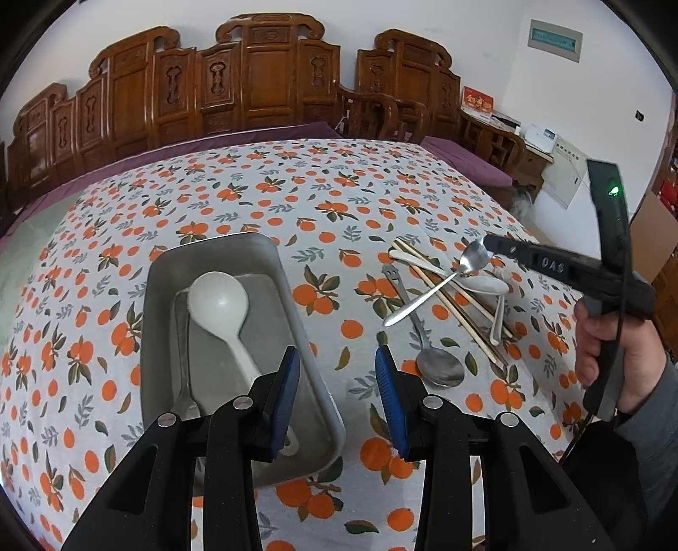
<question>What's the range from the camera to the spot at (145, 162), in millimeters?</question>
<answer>746 mm.</answer>
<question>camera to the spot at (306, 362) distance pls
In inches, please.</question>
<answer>7.9 in.</answer>
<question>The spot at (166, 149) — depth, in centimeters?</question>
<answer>83.0 cm.</answer>
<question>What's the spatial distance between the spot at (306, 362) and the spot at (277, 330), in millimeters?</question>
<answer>45 mm.</answer>
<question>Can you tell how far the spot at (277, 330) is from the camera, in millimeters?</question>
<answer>229 mm.</answer>
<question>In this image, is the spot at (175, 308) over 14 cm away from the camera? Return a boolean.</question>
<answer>True</answer>
